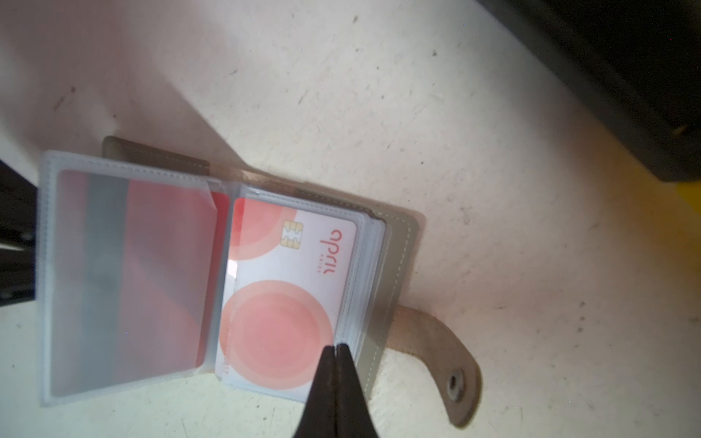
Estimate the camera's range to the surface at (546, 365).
0.114 m.

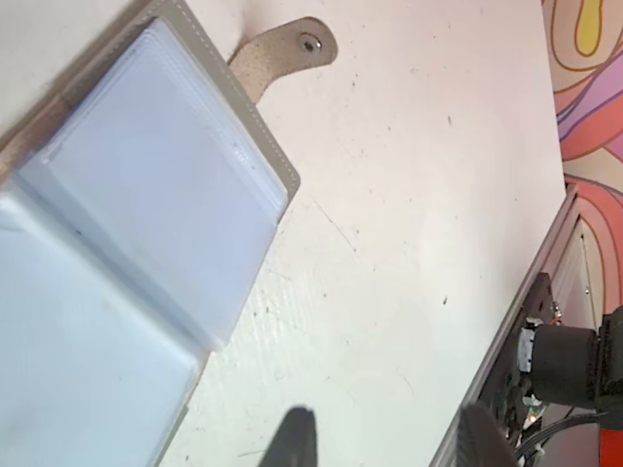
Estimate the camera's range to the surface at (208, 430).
0.246 m.

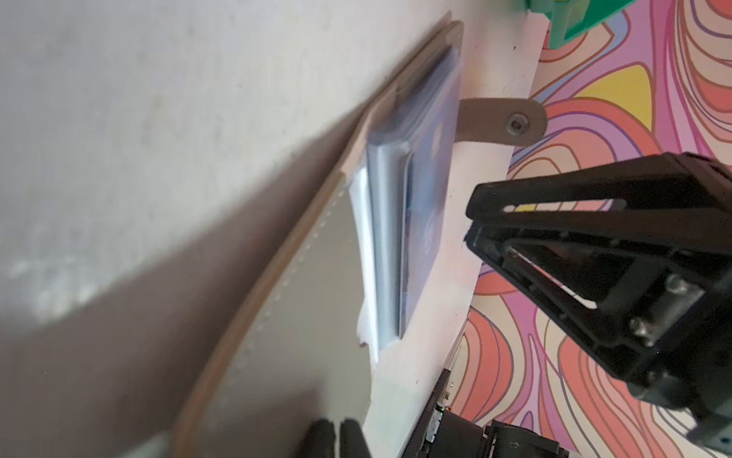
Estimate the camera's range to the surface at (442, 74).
0.124 m.

